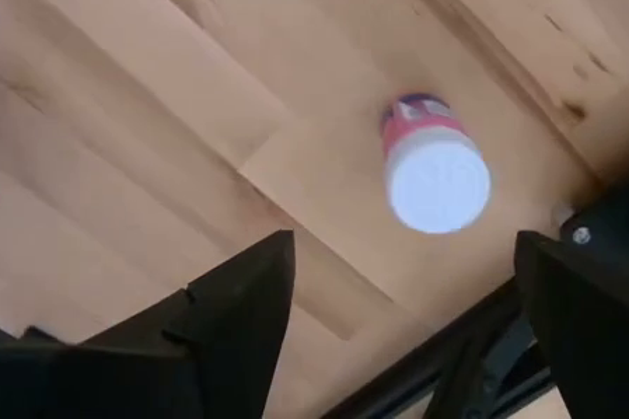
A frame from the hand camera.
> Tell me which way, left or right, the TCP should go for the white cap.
The answer is right.
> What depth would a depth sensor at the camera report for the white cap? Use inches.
Approximately 6.4 in.
